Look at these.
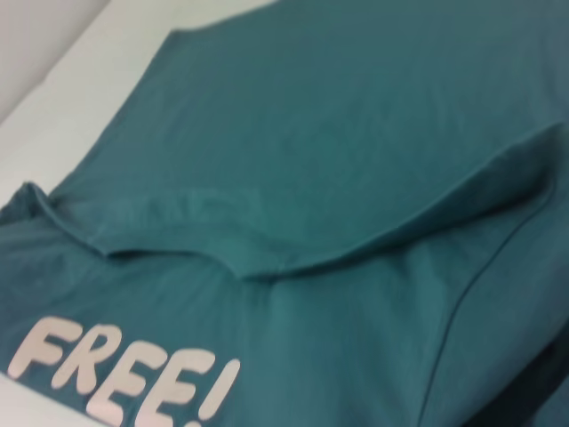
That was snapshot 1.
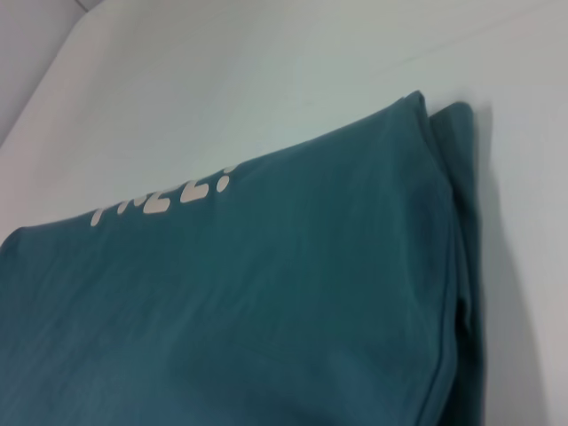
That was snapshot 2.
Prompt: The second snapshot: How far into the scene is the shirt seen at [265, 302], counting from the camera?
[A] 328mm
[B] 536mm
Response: [A]

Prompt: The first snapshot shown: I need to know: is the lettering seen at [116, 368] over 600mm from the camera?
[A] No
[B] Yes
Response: [A]

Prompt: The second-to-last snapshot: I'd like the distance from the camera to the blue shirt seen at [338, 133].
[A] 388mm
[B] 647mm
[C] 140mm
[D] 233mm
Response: [A]

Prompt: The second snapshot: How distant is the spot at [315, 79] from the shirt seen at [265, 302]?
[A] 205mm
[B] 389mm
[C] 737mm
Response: [A]

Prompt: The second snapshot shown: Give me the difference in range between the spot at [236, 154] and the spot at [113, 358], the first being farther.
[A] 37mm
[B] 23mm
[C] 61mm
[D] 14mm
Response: [C]

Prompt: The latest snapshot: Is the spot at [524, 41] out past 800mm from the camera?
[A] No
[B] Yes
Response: [A]

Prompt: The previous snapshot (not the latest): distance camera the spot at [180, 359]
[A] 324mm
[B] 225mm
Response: [A]

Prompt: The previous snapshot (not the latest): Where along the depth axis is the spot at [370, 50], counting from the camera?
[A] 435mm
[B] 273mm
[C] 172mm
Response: [A]

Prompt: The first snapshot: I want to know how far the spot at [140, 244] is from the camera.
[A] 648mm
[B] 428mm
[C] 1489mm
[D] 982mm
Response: [B]

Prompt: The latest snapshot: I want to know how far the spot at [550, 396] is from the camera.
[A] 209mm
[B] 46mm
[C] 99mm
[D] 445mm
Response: [A]

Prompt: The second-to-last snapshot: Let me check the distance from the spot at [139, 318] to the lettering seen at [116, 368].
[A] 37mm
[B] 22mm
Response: [A]

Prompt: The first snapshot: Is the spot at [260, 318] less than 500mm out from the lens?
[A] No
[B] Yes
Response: [B]

